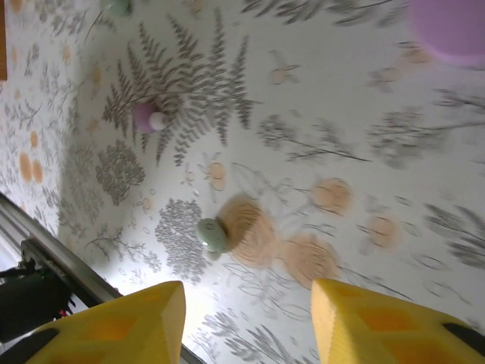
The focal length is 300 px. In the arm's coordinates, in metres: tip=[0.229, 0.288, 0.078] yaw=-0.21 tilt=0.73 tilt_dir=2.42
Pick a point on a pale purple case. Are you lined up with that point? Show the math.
Pale purple case: pixel (455, 26)
Going straight down, the gripper lands at: (330, 241)
Gap right in the image ~ 0.047 m
Gap up in the image ~ 0.088 m
Image right, in the arm's axes = (cos(yaw), sin(yaw)) = (cos(-0.21), sin(-0.21)) = (0.978, -0.208)
Image up, in the arm's axes = (-sin(yaw), cos(yaw)) = (0.208, 0.978)
Move = gap right * image right + gap up * image up = 0.047 * (0.978, -0.208) + 0.088 * (0.208, 0.978) = (0.064, 0.076) m
Target = tip + move = (0.229, 0.288) + (0.064, 0.076) = (0.293, 0.364) m
Distance to move = sqrt(0.064**2 + 0.076**2) = 0.099 m
Lined up (within 0.02 m)? 0.099 >= 0.02, so no
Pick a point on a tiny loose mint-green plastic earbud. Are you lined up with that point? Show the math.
Tiny loose mint-green plastic earbud: pixel (212, 233)
Going straight down, the gripper lands at: (330, 241)
Gap right in the image ~ -0.069 m
Gap up in the image ~ -0.004 m
Image right, in the arm's axes = (cos(yaw), sin(yaw)) = (cos(-0.21), sin(-0.21)) = (0.978, -0.208)
Image up, in the arm's axes = (-sin(yaw), cos(yaw)) = (0.208, 0.978)
Move = gap right * image right + gap up * image up = -0.069 * (0.978, -0.208) + (-0.004) * (0.208, 0.978) = (-0.068, 0.010) m
Target = tip + move = (0.229, 0.288) + (-0.068, 0.010) = (0.161, 0.298) m
Distance to move = sqrt((-0.068)**2 + 0.010**2) = 0.069 m
Lined up (within 0.02 m)? 0.069 >= 0.02, so no
